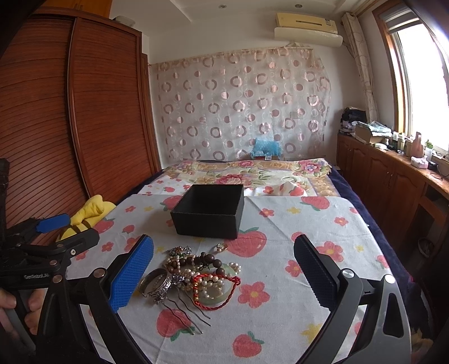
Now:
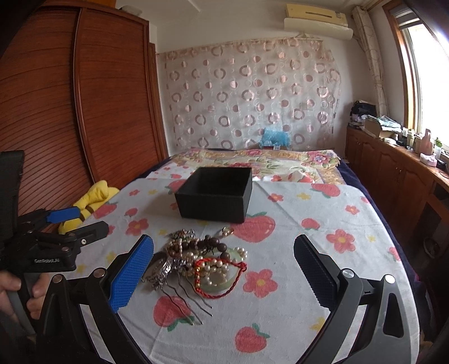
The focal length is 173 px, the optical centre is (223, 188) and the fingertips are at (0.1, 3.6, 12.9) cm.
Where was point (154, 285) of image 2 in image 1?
[156, 299]
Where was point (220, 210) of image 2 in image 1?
[214, 228]
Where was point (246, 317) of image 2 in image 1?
[241, 326]
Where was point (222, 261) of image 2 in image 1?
[218, 276]
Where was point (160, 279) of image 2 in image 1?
[161, 294]
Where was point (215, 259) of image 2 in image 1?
[211, 275]
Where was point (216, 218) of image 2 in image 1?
[211, 235]
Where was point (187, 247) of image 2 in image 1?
[184, 263]
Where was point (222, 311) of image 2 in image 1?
[220, 321]
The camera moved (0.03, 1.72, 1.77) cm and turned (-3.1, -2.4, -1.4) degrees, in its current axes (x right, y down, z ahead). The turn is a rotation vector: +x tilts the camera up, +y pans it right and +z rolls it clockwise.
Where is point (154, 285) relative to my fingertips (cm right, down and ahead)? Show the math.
Same point in image 1: (156, 299)
Lens distortion: too large to triangulate
Depth ≈ 19.0 cm
Right of the camera ≈ -9.2 cm
Down from the camera ≈ 12.8 cm
Offset = (right, down, depth) − fingertips = (-9.2, 12.8, 19.0) − (0.1, 3.6, 12.9) = (-9.3, 9.2, 6.1) cm
Is that point where the fingertips would close? no
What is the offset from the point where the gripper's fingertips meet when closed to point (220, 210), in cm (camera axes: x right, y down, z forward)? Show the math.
Same point in image 1: (214, 228)
Lens distortion: small
Without the rotation = (214, 228) rotated by (3.1, 2.4, 1.4) degrees = (220, 218)
Disparity in y = 218 − 210 = 8 px, too small to triangulate
Depth ≈ 30.1 cm
Right of the camera = (x − centre x) × depth ÷ focal length = (220 − 223) × 30.1 ÷ 173 = -0.5 cm
Down from the camera = (y − centre y) × depth ÷ focal length = (210 − 188) × 30.1 ÷ 173 = 3.8 cm
Offset = (right, down, depth) − fingertips = (-0.5, 3.8, 30.1) − (0.1, 3.6, 12.9) = (-0.6, 0.2, 17.2) cm
Is that point where the fingertips would close? no
